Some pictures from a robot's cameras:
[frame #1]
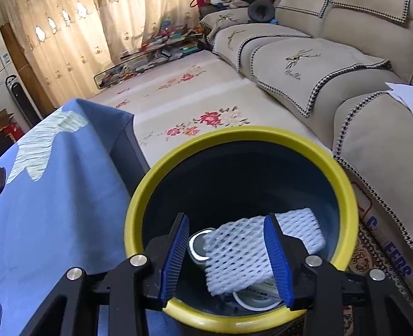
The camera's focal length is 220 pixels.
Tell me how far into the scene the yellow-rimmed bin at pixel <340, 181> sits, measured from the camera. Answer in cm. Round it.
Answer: approx. 18 cm
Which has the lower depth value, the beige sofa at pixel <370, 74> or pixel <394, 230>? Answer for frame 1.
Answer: pixel <394, 230>
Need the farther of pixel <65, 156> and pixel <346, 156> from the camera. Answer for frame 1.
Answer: pixel <346, 156>
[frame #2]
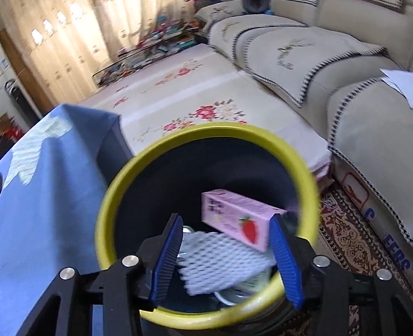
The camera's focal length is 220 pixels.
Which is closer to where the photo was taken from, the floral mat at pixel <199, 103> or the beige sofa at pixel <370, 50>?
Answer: the beige sofa
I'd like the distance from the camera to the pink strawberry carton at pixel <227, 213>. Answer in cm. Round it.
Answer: approx. 29 cm
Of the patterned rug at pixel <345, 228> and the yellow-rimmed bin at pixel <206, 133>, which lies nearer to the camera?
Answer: the yellow-rimmed bin
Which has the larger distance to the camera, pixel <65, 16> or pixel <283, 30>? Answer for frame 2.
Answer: pixel <65, 16>
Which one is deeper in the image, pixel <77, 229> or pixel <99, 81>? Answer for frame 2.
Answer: pixel <99, 81>
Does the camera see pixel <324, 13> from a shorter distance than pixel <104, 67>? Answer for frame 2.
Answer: yes
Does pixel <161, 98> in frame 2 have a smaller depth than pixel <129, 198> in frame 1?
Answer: no
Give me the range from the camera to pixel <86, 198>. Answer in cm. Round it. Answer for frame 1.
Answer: approx. 23 cm
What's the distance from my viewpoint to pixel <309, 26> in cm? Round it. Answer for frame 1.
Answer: approx. 121 cm
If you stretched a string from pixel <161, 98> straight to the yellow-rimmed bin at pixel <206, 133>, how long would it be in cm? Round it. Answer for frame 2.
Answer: approx. 128 cm
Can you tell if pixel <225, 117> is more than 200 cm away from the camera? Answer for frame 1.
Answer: no
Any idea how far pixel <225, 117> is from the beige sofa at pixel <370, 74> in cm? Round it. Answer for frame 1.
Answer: approx. 75 cm
